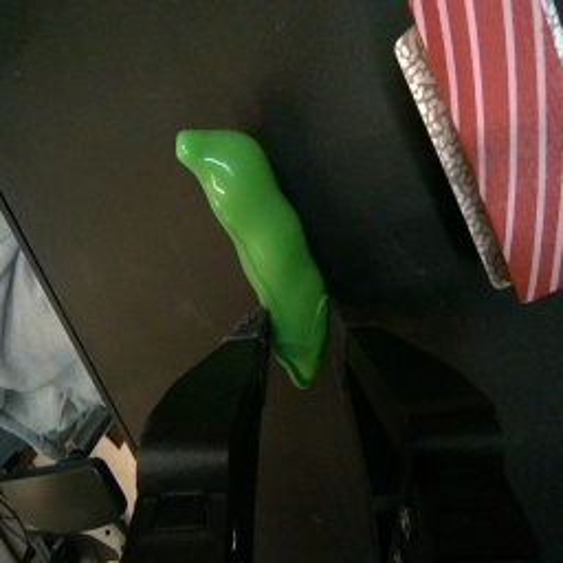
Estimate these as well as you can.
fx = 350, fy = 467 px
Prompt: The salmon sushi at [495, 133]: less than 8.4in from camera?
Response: yes

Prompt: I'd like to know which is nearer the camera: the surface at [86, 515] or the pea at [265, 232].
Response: the pea at [265, 232]

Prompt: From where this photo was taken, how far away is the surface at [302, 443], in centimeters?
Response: 17.2cm

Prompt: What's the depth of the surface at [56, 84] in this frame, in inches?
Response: 6.2in

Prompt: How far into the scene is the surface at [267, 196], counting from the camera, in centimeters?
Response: 12.1cm

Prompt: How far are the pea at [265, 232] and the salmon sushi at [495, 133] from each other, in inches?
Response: 2.9in

